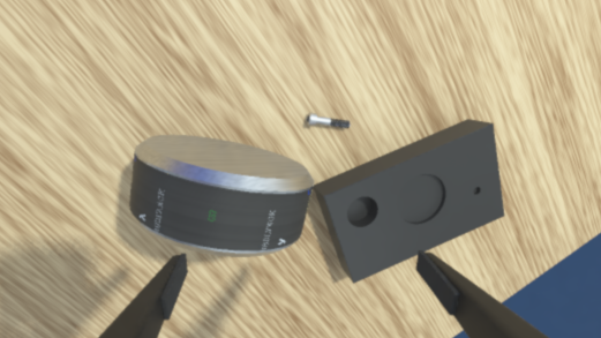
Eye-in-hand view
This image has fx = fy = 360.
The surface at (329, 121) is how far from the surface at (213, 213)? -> About 11 cm
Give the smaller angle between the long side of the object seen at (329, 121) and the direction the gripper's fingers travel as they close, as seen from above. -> About 9°
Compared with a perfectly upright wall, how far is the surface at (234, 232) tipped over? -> About 88°
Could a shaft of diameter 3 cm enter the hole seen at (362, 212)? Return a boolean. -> False
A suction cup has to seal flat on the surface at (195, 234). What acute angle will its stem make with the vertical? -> About 18°
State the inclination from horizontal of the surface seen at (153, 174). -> About 47°
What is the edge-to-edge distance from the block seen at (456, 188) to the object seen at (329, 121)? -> About 3 cm
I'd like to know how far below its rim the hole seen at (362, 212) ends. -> About 1 cm
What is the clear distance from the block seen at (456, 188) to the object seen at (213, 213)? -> About 2 cm
